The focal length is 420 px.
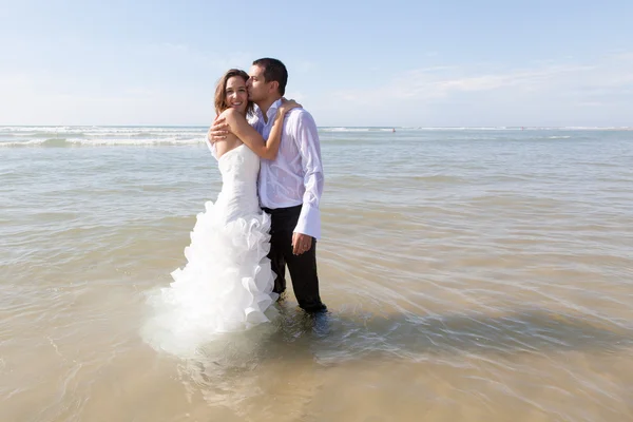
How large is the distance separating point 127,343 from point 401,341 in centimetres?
215

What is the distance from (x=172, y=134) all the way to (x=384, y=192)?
96.2 feet

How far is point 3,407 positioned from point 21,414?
0.14 metres

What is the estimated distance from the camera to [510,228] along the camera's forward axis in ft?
20.8

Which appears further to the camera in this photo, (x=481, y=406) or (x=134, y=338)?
(x=134, y=338)

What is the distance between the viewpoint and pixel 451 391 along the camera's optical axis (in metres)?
2.68

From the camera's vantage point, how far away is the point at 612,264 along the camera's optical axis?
4.77 meters

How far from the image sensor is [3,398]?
2574 mm

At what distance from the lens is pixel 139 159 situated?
15.6 m

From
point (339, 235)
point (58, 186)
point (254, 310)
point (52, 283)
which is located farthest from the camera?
point (58, 186)

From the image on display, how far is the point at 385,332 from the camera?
3.47 metres

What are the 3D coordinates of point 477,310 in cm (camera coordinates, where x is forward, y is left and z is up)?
(385, -148, -92)

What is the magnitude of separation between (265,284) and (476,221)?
467 cm

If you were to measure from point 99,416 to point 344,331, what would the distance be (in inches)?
72.2

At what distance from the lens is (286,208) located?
3219mm

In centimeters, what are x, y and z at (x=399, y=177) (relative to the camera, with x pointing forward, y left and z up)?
(1150, -228, 91)

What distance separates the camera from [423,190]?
9.57 metres

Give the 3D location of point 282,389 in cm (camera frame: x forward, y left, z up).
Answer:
(270, 22, -115)

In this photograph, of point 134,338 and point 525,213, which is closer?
point 134,338

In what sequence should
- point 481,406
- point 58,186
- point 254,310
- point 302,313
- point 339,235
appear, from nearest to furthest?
point 481,406 → point 254,310 → point 302,313 → point 339,235 → point 58,186

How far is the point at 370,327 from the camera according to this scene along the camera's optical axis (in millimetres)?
3568

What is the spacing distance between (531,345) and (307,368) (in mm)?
1761
